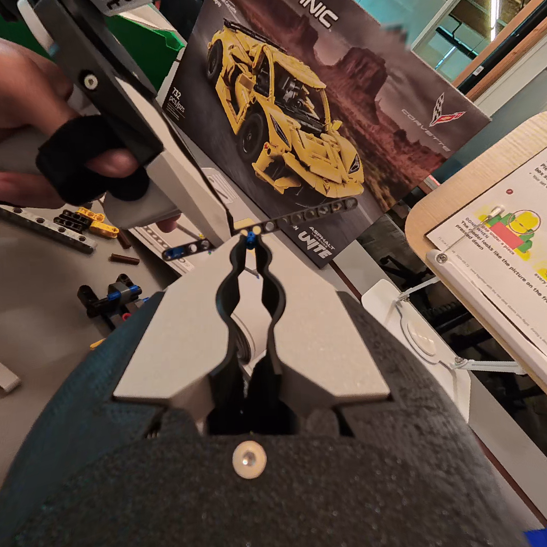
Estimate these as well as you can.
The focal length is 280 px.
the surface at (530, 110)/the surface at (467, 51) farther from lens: The surface at (467, 51)
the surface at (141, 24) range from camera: 0.353 m
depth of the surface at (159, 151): 0.128 m
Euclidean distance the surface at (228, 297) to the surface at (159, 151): 0.082 m
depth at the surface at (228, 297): 0.100 m
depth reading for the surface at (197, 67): 0.403 m
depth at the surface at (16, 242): 0.197 m
